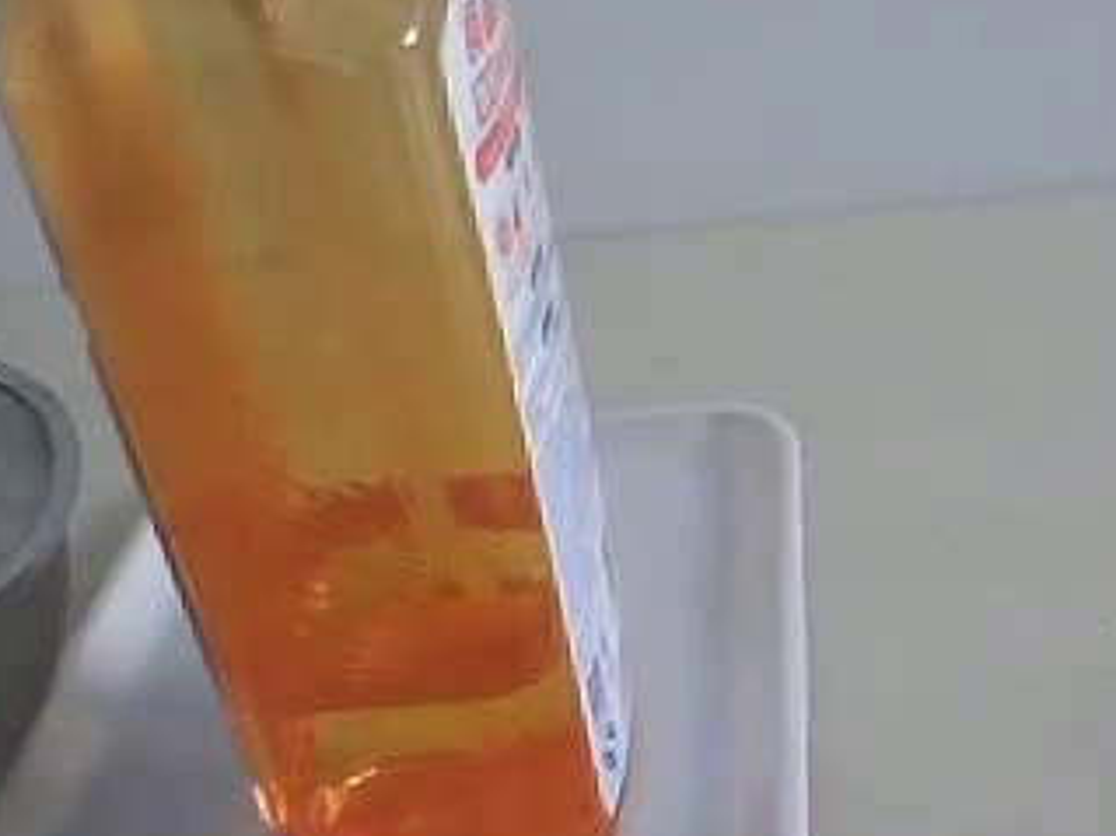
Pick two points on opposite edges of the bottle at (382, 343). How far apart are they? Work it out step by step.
Actual size ≈ 8.6 cm
Edge pixels: (112, 402), (564, 305)
Size in pixels = √((564 − 112)² + (402 − 305)²) = 462 px
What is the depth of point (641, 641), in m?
0.444
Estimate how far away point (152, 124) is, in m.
0.279
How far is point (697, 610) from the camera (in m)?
0.452
